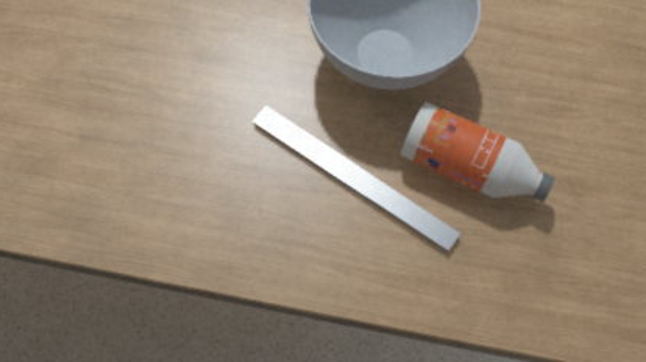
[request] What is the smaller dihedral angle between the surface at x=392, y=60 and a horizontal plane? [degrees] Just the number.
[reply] 0
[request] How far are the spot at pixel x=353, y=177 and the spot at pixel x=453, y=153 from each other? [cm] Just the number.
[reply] 11.6
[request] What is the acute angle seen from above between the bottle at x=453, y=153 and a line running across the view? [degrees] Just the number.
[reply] 27
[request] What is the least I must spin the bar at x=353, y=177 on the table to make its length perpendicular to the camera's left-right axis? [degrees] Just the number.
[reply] 56
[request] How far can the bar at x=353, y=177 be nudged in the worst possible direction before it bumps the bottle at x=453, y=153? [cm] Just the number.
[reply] 3.8
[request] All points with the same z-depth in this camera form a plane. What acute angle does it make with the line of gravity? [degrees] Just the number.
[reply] 66
